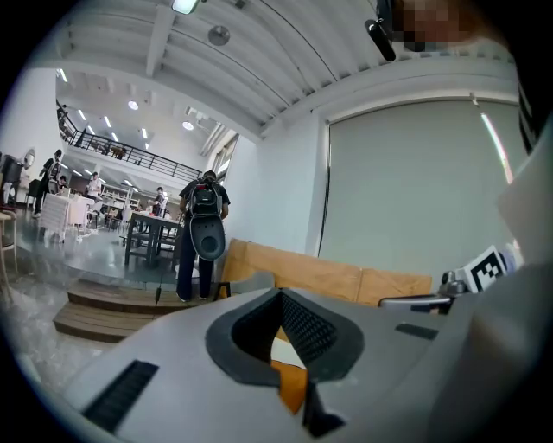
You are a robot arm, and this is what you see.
Q: Between point <301, 277> and point <339, 109>, which is at greater depth? Tell me briefly.
A: The farther one is point <339, 109>.
Q: Please estimate how far point <390, 247> lies from point <221, 133>. Report lengths in m. A rough figure will do. Tell me briefly.
A: roughly 5.74 m
Q: Give the depth of point <397, 204> relative to the camera. Report lengths in m. A rough figure will do. Tell me briefly.
A: Roughly 0.78 m from the viewpoint.
Q: Depth check: which is nearer the camera, point <374, 141> or point <390, 247>? Tell me briefly.
A: Point <390, 247>, by the look of it.
